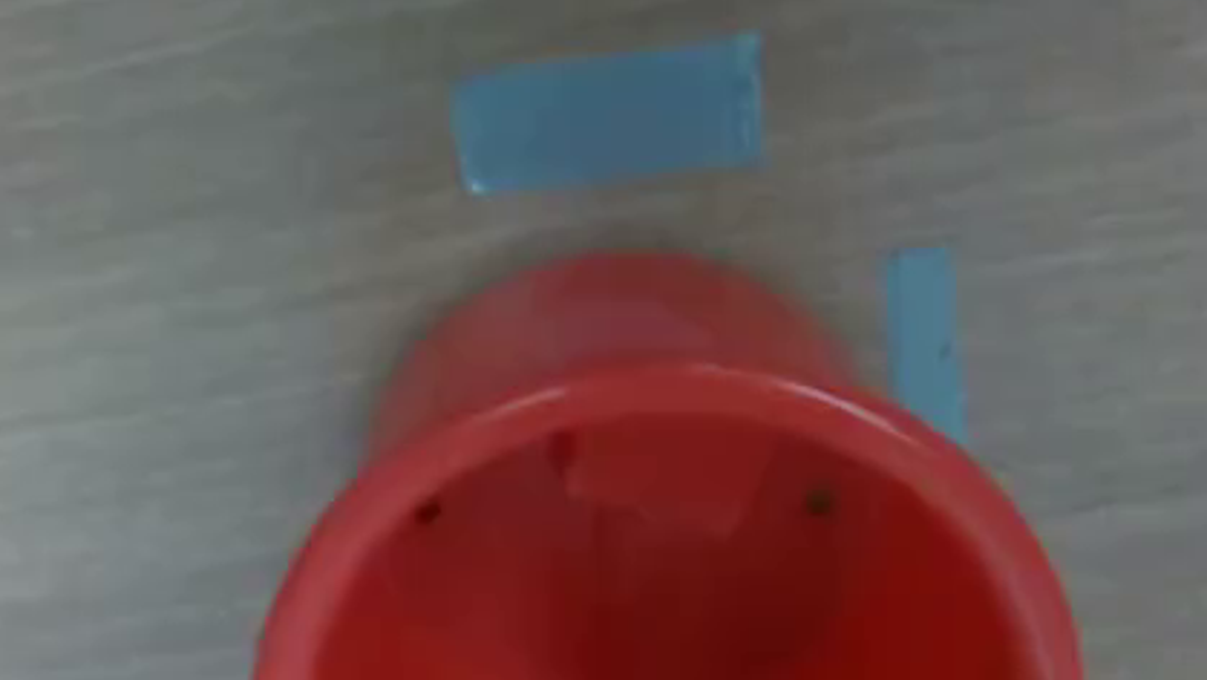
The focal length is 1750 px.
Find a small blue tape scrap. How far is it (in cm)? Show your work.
Location: (583, 122)
Opposite edges: (455, 135), (761, 98)
Size in the image = sqrt((761 - 455)**2 + (135 - 98)**2) = 308 px
Physical size ~ 4.4 cm
Depth = focal length * physical size / size in the image = 1750 * 4.4 / 308 = 25.0 cm
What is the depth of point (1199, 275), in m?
0.259
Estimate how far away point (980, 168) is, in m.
0.254
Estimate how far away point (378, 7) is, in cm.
24.8
